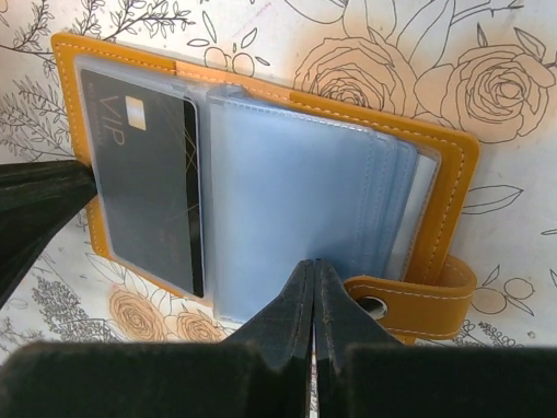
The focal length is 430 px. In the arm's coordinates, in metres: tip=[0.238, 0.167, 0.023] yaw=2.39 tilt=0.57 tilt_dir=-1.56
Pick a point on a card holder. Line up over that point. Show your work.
Card holder: at (426, 303)
Going straight down, the gripper lands at: (328, 254)
Gap right in the picture ≈ 0.038 m
Gap up in the picture ≈ 0.002 m
Picture right, in the arm's axes = (cos(yaw), sin(yaw)) = (cos(2.39), sin(2.39)) = (-0.731, 0.683)
Picture up, in the arm's axes = (-sin(yaw), cos(yaw)) = (-0.683, -0.731)
Move = gap right × picture right + gap up × picture up = 0.038 × (-0.731, 0.683) + 0.002 × (-0.683, -0.731) = (-0.029, 0.024) m
Goal = tip + move = (0.238, 0.167) + (-0.029, 0.024) = (0.209, 0.191) m
Length of the move = √((-0.029)² + 0.024²) = 0.038 m
Lined up before moving (within 0.02 m)? 0.038 ≥ 0.02, so no
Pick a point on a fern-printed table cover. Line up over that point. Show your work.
Fern-printed table cover: at (533, 50)
Going straight down, the gripper lands at: (328, 254)
Gap right in the picture ≈ 0.054 m
Gap up in the picture ≈ 0.074 m
Picture right, in the arm's axes = (cos(yaw), sin(yaw)) = (cos(2.39), sin(2.39)) = (-0.731, 0.683)
Picture up, in the arm's axes = (-sin(yaw), cos(yaw)) = (-0.683, -0.731)
Move = gap right × picture right + gap up × picture up = 0.054 × (-0.731, 0.683) + 0.074 × (-0.683, -0.731) = (-0.090, -0.017) m
Goal = tip + move = (0.238, 0.167) + (-0.090, -0.017) = (0.148, 0.150) m
Length of the move = √((-0.090)² + (-0.017)²) = 0.092 m
Lined up before moving (within 0.02 m)? 0.092 ≥ 0.02, so no
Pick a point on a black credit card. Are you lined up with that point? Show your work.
Black credit card: at (141, 128)
Going straight down, the gripper lands at: (328, 254)
Gap right in the picture ≈ -0.070 m
Gap up in the picture ≈ 0.043 m
Picture right, in the arm's axes = (cos(yaw), sin(yaw)) = (cos(2.39), sin(2.39)) = (-0.731, 0.683)
Picture up, in the arm's axes = (-sin(yaw), cos(yaw)) = (-0.683, -0.731)
Move = gap right × picture right + gap up × picture up = -0.070 × (-0.731, 0.683) + 0.043 × (-0.683, -0.731) = (0.022, -0.079) m
Goal = tip + move = (0.238, 0.167) + (0.022, -0.079) = (0.260, 0.088) m
Length of the move = √(0.022² + (-0.079)²) = 0.082 m
Lined up (within 0.02 m)? 0.082 ≥ 0.02, so no
